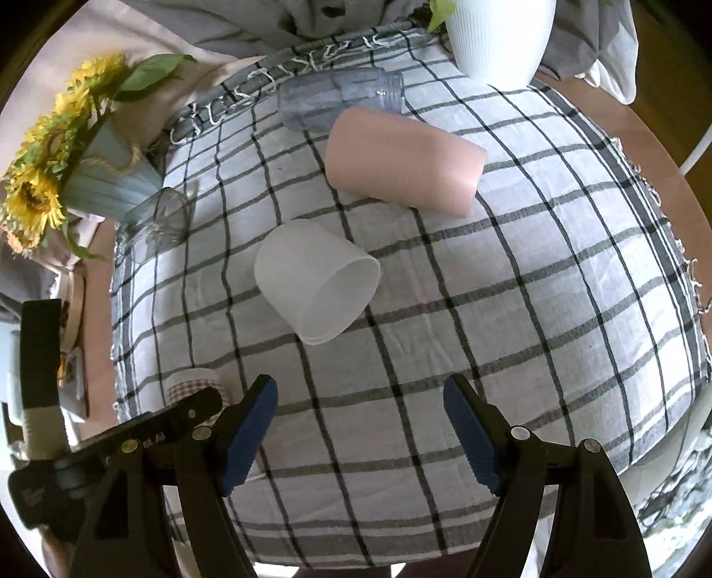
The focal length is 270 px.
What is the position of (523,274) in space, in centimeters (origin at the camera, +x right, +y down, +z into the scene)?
(12.1, -2.2, 17.7)

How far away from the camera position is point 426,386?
0.176m

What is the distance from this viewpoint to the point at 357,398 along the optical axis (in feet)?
0.606

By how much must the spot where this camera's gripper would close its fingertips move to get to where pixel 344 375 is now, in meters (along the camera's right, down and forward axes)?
(-0.012, 0.013, 0.061)

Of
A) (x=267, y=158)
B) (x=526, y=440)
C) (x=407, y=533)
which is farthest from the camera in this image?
(x=267, y=158)

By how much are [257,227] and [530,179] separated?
0.257 meters

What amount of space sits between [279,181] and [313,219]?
0.070 metres

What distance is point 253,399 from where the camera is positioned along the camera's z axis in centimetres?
9.1

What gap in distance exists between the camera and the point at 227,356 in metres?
0.216

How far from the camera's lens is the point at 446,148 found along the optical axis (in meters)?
0.151

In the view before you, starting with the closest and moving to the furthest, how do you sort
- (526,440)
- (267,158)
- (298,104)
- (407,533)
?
(526,440) → (407,533) → (298,104) → (267,158)

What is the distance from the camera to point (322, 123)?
0.799 ft

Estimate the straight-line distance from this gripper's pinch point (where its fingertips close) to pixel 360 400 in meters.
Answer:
0.062

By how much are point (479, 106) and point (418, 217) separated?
0.571 ft

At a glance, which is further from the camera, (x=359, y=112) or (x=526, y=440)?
(x=359, y=112)

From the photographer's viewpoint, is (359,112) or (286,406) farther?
(286,406)

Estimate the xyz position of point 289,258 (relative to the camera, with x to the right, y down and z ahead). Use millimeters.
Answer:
(-39, -27, 150)

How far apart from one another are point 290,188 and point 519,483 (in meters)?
0.272

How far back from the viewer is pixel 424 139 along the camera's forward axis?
153 mm

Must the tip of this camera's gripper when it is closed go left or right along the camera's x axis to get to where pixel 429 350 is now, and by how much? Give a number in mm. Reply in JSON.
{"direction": "right", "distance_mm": 46}

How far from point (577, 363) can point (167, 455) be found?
24.0 centimetres

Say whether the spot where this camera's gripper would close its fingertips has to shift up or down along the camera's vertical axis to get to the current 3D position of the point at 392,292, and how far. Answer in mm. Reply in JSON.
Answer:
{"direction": "up", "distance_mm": 46}

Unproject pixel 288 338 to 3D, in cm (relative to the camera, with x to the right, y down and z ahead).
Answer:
(-5.5, 2.5, 20.6)

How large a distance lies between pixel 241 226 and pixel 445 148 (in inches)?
7.84

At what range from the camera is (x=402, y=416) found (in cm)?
17.4

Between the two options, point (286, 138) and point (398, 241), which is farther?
point (286, 138)

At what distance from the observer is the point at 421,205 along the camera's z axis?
0.186 metres
